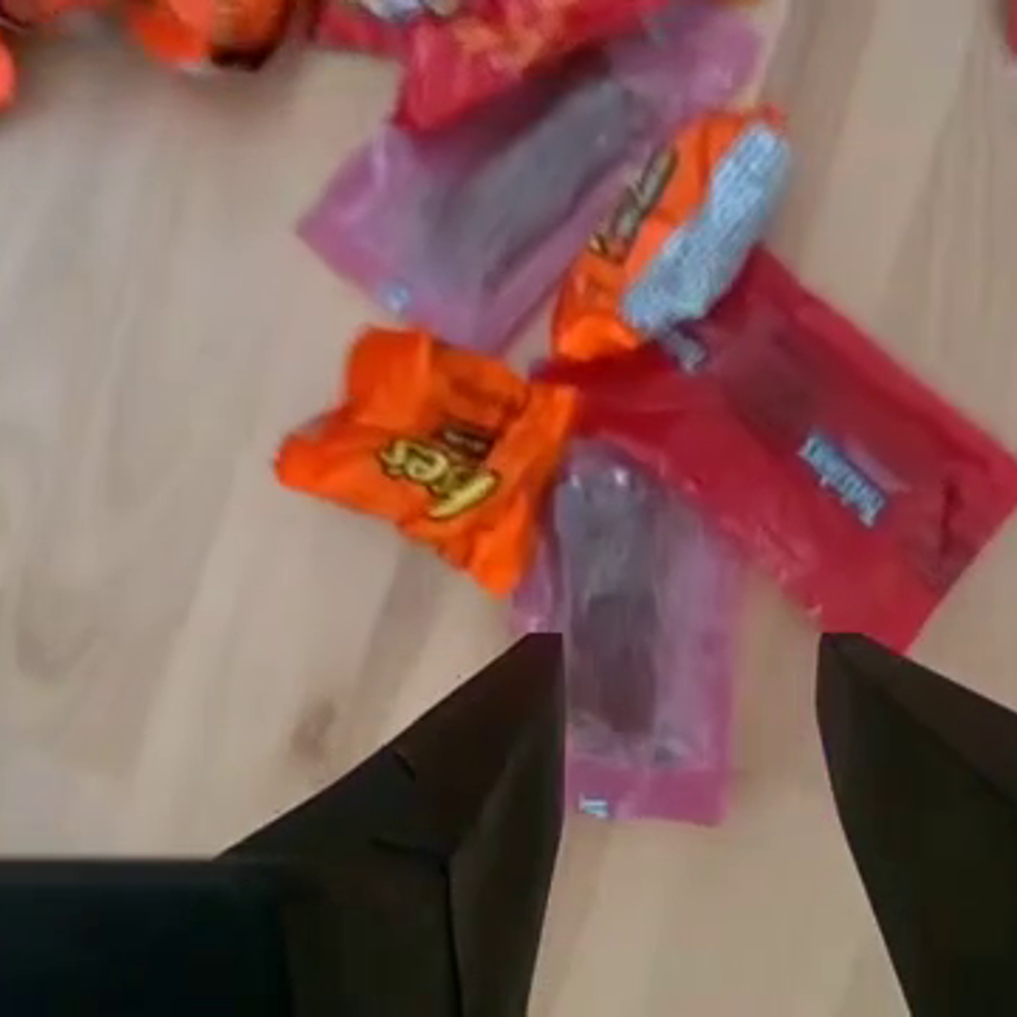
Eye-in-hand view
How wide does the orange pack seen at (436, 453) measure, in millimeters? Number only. 51
